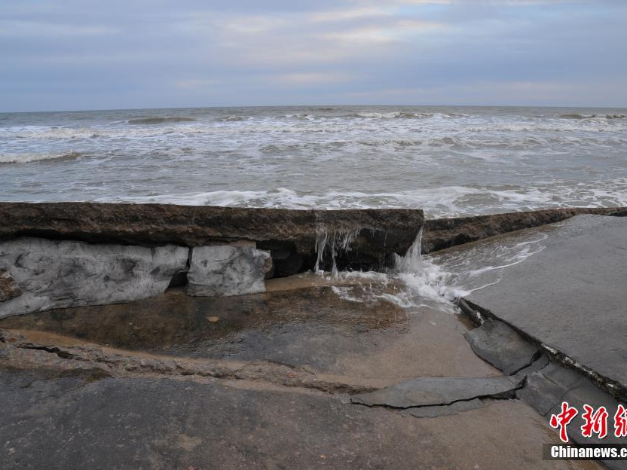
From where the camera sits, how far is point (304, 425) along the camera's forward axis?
2.05 metres

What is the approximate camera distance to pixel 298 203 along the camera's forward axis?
6.00m

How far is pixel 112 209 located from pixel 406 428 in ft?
7.75

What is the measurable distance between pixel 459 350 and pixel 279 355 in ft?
3.48

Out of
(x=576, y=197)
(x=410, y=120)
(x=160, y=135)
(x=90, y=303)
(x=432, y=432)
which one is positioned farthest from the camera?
(x=410, y=120)

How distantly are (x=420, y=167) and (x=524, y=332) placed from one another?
6804 millimetres

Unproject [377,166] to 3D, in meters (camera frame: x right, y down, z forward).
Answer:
(1.27, -1.37, 9.24)

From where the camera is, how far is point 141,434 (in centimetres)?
197

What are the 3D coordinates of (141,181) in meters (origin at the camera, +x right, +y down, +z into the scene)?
(-2.90, -0.91, 7.97)

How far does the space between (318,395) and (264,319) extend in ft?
3.04

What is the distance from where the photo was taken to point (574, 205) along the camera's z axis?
5893mm

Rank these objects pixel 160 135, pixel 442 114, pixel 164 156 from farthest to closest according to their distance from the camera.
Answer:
pixel 442 114
pixel 160 135
pixel 164 156

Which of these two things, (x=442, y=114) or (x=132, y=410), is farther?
(x=442, y=114)

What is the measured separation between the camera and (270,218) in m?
3.53

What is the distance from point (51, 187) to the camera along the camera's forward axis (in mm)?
7771

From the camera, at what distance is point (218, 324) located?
305 cm

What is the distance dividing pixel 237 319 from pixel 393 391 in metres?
1.23

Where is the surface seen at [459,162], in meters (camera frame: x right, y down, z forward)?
(3.10, -1.54, 9.82)

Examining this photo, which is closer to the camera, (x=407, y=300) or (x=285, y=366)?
(x=285, y=366)

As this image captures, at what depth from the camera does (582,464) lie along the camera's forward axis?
72.7 inches

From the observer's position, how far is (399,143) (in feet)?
44.2

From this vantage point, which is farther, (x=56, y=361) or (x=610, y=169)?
(x=610, y=169)

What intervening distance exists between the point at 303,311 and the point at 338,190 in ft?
12.3
